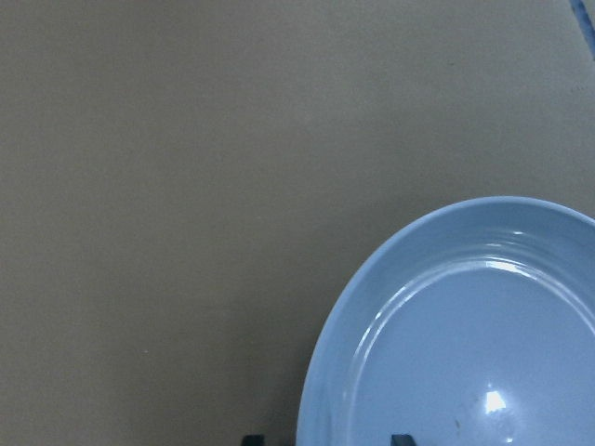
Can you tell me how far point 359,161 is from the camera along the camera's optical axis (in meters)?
0.204

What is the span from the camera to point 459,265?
19.6 cm

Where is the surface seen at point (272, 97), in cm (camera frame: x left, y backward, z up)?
(1.2, -20.0, 6.0)

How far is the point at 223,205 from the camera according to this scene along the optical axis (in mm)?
183

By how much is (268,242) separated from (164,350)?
59 millimetres

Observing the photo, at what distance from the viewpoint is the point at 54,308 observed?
0.159 m

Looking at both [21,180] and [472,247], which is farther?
[472,247]

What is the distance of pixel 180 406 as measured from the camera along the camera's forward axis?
0.532ft

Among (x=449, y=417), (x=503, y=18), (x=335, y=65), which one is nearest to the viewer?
(x=449, y=417)

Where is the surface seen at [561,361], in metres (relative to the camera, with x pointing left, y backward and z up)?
(-0.122, -0.200, -0.063)

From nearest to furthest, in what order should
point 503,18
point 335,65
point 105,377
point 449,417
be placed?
point 105,377, point 449,417, point 335,65, point 503,18

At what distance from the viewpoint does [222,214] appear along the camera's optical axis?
0.598 ft

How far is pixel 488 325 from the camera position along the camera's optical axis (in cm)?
19.6

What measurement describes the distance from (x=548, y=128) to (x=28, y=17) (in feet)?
0.854

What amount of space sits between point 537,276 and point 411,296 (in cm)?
6.6

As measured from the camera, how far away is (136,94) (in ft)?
0.606

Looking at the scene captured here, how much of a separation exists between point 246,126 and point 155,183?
47mm

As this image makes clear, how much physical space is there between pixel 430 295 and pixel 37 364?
0.158m

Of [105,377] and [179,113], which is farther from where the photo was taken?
[179,113]

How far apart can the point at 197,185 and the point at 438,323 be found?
120 millimetres

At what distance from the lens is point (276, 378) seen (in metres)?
0.172

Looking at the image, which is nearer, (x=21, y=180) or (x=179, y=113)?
(x=21, y=180)

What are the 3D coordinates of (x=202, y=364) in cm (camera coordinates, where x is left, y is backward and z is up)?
(3.7, -16.7, -5.4)
